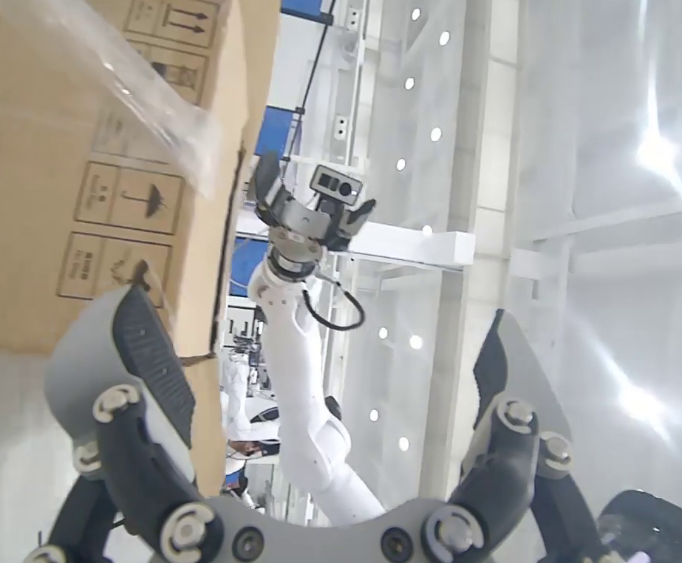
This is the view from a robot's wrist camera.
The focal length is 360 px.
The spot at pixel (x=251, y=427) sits 1835 millimeters from the camera.
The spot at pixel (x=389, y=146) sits 6261 millimeters from the camera.
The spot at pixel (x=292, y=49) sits 3021 millimeters from the camera.
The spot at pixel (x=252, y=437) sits 1835 millimeters from the camera.
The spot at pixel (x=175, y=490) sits 63 millimeters from the camera.
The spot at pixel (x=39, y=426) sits 327 millimeters from the camera.
